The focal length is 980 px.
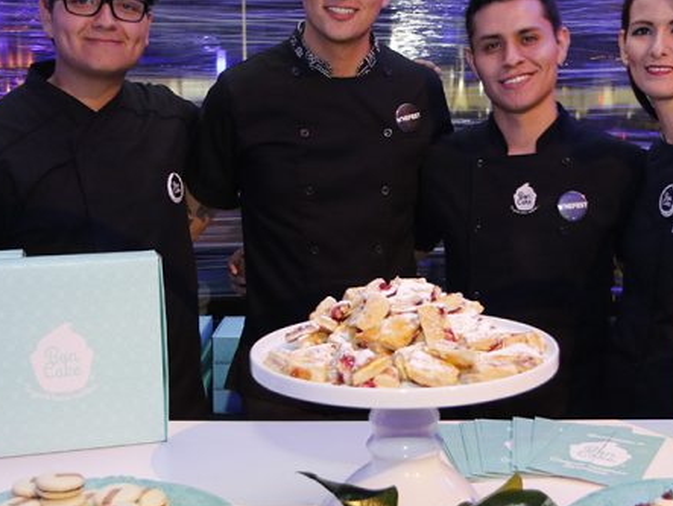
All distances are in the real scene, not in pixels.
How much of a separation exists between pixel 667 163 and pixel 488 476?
102 cm

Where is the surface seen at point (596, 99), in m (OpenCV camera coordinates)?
(0.89, -0.53, 3.32)

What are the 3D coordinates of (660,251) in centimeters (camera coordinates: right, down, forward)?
(69, 0, 204)

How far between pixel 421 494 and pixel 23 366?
0.65 m

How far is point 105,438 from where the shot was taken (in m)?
1.54

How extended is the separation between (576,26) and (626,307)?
1450 millimetres

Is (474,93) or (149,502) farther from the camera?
(474,93)

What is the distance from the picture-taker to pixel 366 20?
7.78 ft

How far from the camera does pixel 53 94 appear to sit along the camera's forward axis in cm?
229

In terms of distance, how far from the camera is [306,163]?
7.94ft

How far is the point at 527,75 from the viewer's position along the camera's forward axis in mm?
2264

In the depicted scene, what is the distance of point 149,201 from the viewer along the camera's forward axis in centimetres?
230

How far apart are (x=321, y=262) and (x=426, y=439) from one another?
1145 millimetres

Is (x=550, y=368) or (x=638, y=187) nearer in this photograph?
(x=550, y=368)

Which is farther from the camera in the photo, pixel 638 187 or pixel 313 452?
pixel 638 187

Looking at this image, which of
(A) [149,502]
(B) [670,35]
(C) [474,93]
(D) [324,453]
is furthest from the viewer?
(C) [474,93]

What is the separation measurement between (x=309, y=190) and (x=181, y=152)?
32cm

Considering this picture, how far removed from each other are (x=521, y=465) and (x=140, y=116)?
1.37 meters

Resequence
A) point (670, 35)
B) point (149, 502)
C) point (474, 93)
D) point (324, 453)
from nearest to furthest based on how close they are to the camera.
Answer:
point (149, 502), point (324, 453), point (670, 35), point (474, 93)

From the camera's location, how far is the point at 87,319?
1.52 meters

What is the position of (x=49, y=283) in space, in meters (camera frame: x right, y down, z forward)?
(-0.43, 0.05, 1.51)

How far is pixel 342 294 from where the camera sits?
2.40 meters

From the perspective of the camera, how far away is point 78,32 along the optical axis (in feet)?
7.38
